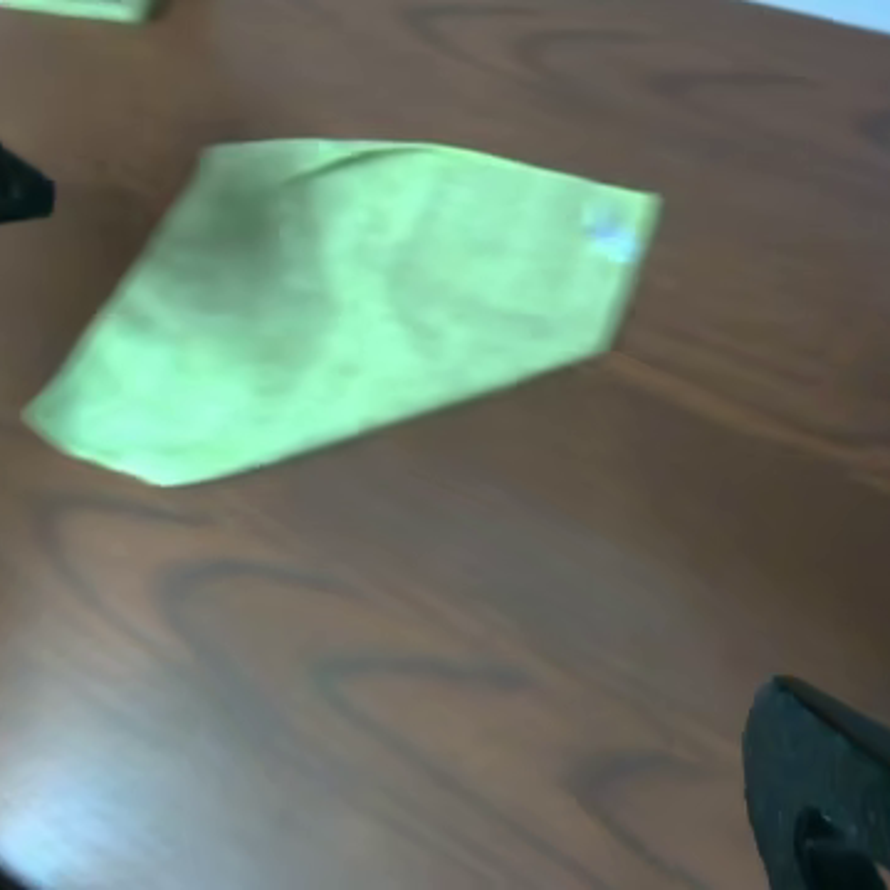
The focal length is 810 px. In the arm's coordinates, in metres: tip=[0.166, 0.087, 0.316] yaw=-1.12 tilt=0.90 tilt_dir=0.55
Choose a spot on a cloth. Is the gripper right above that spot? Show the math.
Cloth: at (367, 280)
Where the gripper would land: (437, 817)
Offset right in the image ≈ -0.031 m
Offset up in the image ≈ 0.316 m
Image right, in the arm's axes = (cos(yaw), sin(yaw)) = (cos(-1.12), sin(-1.12)) = (0.436, -0.900)
Image up, in the arm's axes = (-sin(yaw), cos(yaw)) = (0.900, 0.436)
Move = offset right · image right + offset up · image up = -0.031 · (0.436, -0.900) + 0.316 · (0.900, 0.436) = (0.271, 0.166) m
Target = tip + move = (0.166, 0.087) + (0.271, 0.166) = (0.437, 0.253) m
Distance to move = √(0.271² + 0.166²) = 0.318 m
Lined up (within 0.02 m)? 0.318 ≥ 0.02, so no
